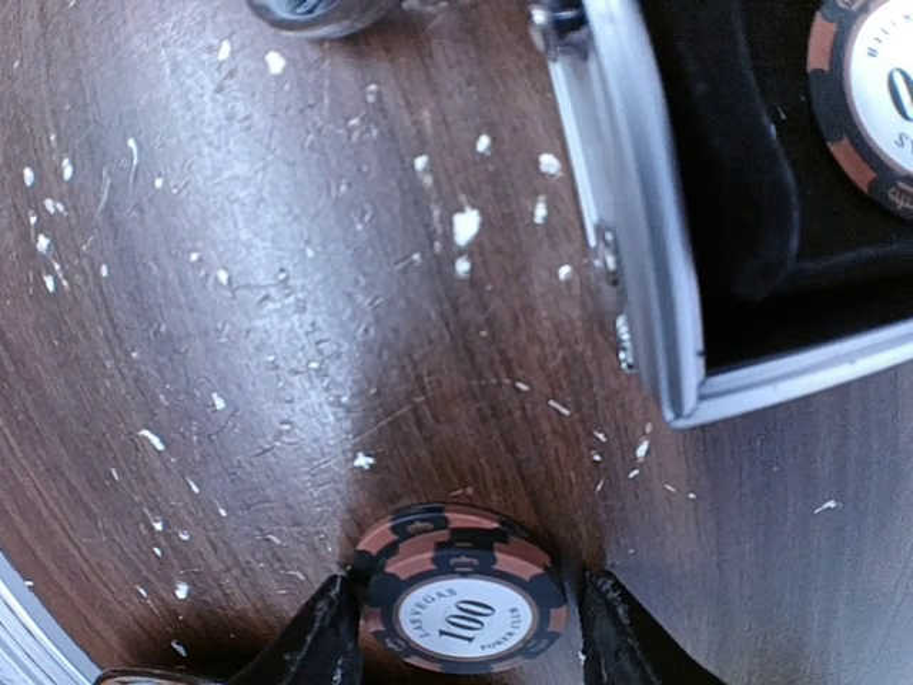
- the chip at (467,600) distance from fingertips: 0.013 metres
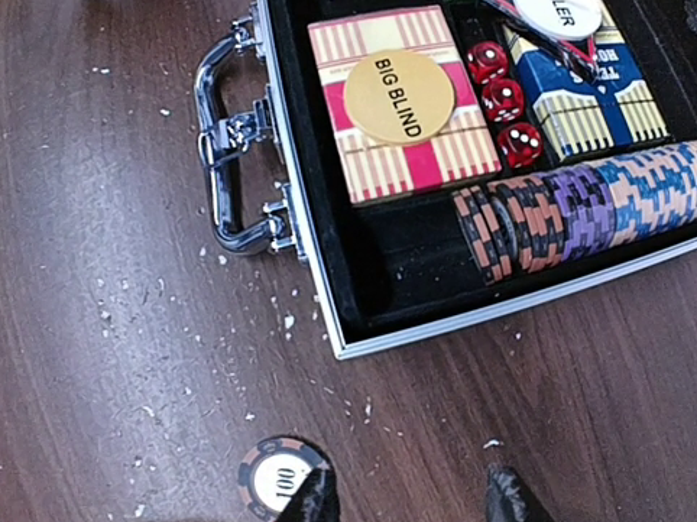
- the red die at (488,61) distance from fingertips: 0.191 metres
